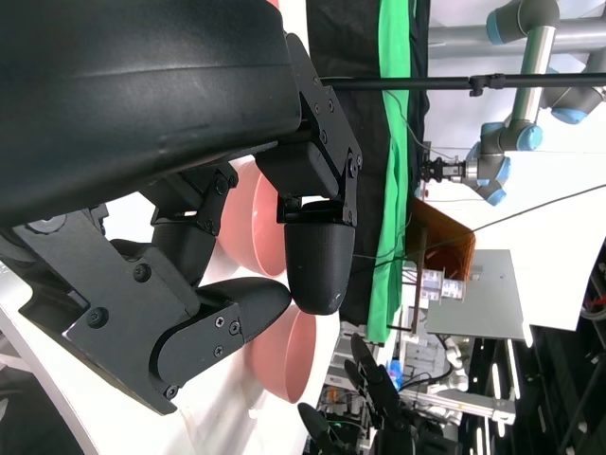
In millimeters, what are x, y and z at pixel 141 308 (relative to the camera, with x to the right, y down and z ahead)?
(-36, 17, 81)

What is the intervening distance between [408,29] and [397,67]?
119 millimetres

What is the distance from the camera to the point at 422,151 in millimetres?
1365

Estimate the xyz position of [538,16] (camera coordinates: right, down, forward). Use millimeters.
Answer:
(721, -661, 1163)

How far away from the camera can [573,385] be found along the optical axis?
12.621 ft

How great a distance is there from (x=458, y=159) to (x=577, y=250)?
1.035 m

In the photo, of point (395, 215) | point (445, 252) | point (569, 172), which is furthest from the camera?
point (569, 172)

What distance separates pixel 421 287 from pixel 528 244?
116.9 cm

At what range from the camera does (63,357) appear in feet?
0.691

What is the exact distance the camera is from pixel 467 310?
58.20 inches

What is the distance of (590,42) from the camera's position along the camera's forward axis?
1.397 m

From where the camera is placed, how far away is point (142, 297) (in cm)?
8.1

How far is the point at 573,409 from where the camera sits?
12.487 ft

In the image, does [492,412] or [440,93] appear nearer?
[440,93]

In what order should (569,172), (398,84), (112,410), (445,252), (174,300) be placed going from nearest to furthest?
(174,300)
(112,410)
(398,84)
(445,252)
(569,172)

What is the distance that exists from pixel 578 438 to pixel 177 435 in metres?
4.605

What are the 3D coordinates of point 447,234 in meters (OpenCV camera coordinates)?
(0.440, 0.022, 1.186)

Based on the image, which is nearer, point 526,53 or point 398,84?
point 398,84

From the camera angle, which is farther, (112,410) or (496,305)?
(496,305)

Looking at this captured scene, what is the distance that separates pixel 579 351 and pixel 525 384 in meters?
0.686

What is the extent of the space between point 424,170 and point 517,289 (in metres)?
0.649

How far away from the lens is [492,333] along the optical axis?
137.4 cm

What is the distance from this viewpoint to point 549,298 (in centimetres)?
201.2
